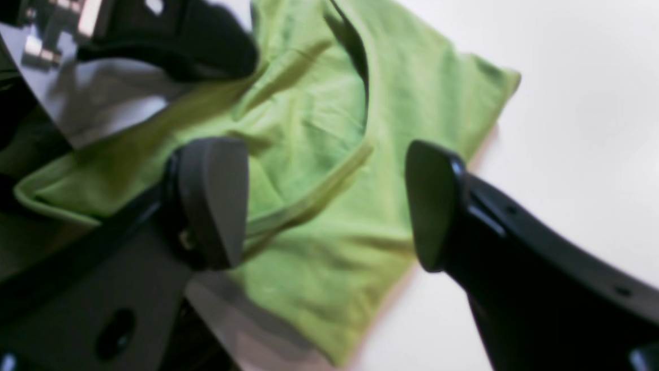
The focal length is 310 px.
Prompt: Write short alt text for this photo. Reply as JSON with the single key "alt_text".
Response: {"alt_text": "A crumpled green cloth on a white surface, seen between two dark gripper fingers."}

Prompt: Please verify whether the lens is less than 40cm from point (434, 336). True or false?
Response: true

Prompt: How far away does point (346, 109) sit from the point where this was shot, in cm? Answer in a sentence.
Response: The z-distance from the camera to point (346, 109) is 23cm.

Prompt: Distance of point (61, 357) from camera < 2cm? True or false?
Response: false

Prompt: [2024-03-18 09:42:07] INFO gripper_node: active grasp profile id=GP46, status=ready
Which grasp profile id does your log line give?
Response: GP46

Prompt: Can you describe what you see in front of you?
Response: A piece of green fabric lies crumpled and folded on a plain white surface. My two dark gripper fingers reach in from the lower left and lower right, and another dark object is at the upper left. The left edge of the view is dark and cluttered.

Prompt: Say which is more distant from the camera: the point at (314, 196) or point (546, 38). Answer in a sentence.
Response: Of the point at (314, 196) and point (546, 38), the one with the larger depth is point (546, 38).

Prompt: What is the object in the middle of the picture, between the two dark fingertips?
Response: A crumpled green cloth

